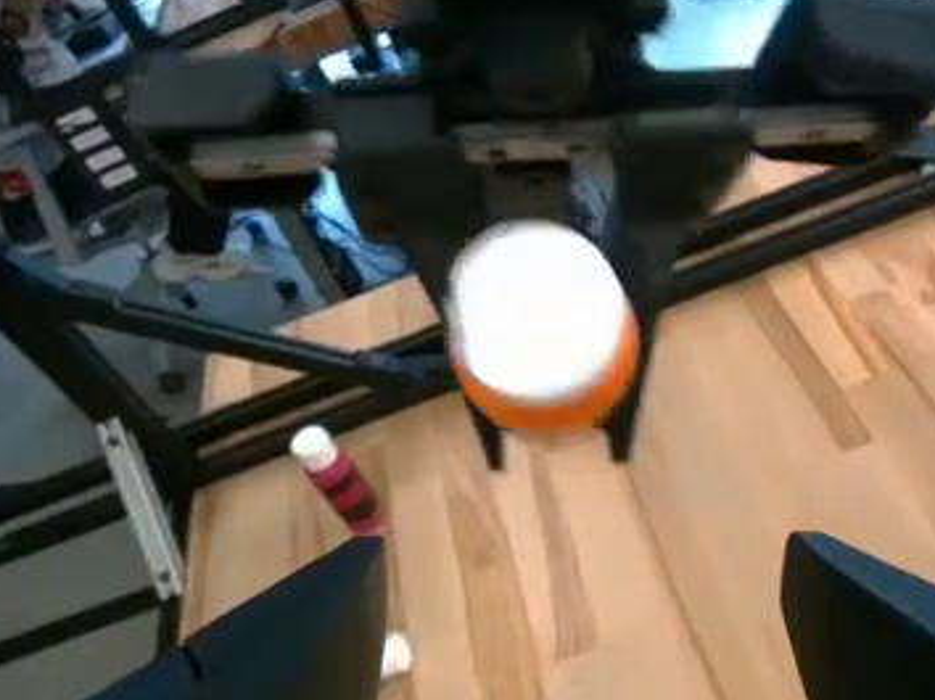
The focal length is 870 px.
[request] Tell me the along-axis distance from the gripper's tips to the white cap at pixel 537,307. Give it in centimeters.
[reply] 3.0 cm
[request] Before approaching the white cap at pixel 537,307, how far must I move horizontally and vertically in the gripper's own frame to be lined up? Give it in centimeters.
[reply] 0.9 cm to the left and 2.8 cm up
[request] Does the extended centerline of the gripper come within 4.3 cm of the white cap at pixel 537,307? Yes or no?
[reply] Yes
